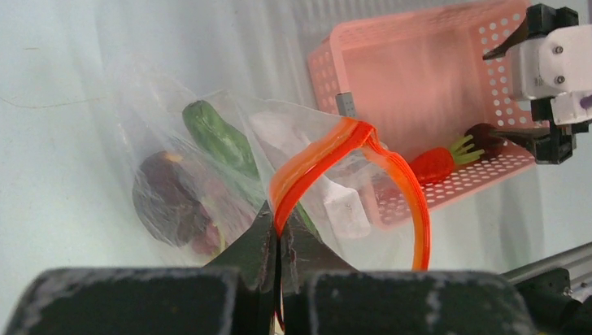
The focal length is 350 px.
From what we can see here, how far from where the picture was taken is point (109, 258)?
12.91 inches

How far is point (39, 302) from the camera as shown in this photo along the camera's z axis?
0.032 m

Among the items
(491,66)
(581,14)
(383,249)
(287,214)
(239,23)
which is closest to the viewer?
(287,214)

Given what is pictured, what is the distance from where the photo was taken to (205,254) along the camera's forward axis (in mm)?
340

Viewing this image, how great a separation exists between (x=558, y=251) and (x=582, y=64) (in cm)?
48.5

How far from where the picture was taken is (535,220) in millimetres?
574

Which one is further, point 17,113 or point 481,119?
point 481,119

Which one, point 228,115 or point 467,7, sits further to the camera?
point 467,7

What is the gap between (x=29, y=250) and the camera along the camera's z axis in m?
0.302

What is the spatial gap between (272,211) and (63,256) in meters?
0.285

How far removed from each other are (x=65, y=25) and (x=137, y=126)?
0.109 metres

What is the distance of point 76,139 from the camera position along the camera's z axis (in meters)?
0.315

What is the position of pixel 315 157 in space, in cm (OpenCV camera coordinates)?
(0.6, -0.3, 11.4)

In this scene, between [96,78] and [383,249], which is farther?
[383,249]

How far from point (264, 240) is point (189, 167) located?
0.257 m

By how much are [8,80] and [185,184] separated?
6.90 inches

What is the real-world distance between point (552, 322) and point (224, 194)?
1.602 ft

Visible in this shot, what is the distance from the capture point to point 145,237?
1.116 ft

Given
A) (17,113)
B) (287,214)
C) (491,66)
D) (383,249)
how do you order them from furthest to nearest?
(491,66)
(383,249)
(17,113)
(287,214)

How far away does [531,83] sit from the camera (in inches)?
9.86

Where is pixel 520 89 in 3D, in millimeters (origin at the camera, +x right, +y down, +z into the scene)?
(162, -57, 255)

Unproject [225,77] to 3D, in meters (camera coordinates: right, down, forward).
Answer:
(-0.075, -0.096, 0.370)

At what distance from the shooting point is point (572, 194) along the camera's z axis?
24.05 inches
